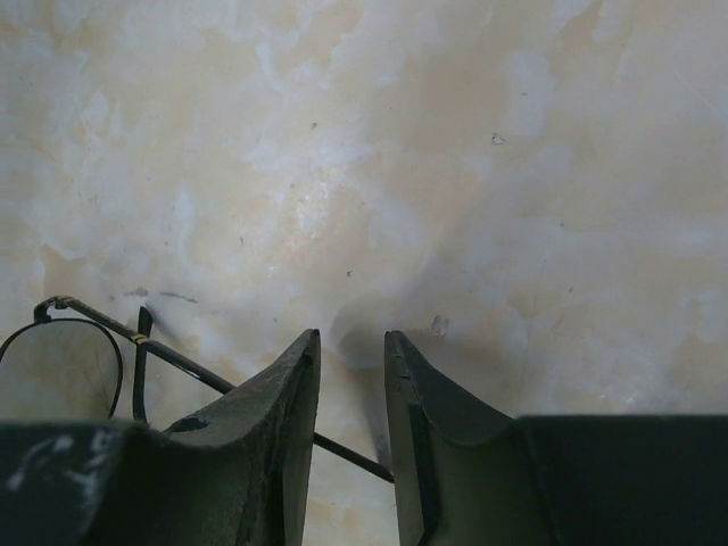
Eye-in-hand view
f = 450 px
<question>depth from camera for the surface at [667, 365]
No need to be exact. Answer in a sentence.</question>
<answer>The surface at [667, 365] lies at roughly 124 millimeters from the camera.</answer>
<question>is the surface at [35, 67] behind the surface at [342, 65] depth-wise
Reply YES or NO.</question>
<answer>YES</answer>
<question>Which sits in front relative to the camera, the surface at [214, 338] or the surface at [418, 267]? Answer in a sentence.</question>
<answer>Of the surface at [214, 338] and the surface at [418, 267], the one in front from the camera's view is the surface at [418, 267].</answer>
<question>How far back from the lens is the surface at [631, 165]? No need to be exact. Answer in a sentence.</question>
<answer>The camera is separated from the surface at [631, 165] by 125 millimeters.</answer>
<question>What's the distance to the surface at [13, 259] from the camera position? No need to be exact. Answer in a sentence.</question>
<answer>From the viewpoint of this photo, the surface at [13, 259] is 219 millimeters away.</answer>
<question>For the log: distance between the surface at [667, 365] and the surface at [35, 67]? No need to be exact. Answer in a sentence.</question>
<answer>A straight line from the surface at [667, 365] to the surface at [35, 67] would be 280 millimeters long.</answer>
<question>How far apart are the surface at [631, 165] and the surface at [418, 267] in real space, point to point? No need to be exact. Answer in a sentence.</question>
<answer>The surface at [418, 267] lies at a distance from the surface at [631, 165] of about 68 millimeters.</answer>
